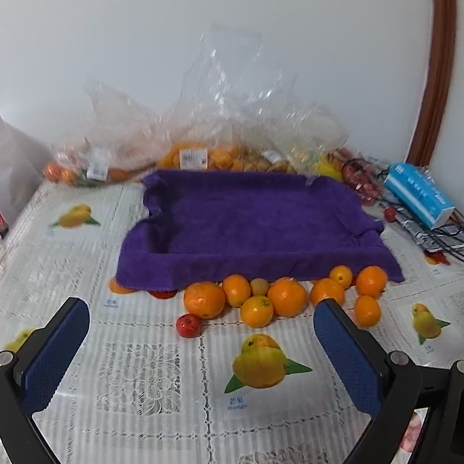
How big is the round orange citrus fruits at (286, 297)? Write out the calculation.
True size ≈ 3.9 cm
Endpoints: (272, 305), (305, 288)
Size in pixels = √((305 - 272)² + (305 - 288)²) = 37 px
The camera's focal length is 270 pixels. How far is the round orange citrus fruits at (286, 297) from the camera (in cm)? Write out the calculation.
Depth = focal length × true size / size in pixels = 270 × 3.9 / 37 = 28.5 cm
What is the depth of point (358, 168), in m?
0.504
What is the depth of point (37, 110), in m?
0.522
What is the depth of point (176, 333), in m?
0.259
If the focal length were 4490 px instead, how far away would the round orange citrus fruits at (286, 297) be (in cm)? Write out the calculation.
Depth = focal length × true size / size in pixels = 4490 × 3.9 / 37 = 473.3 cm
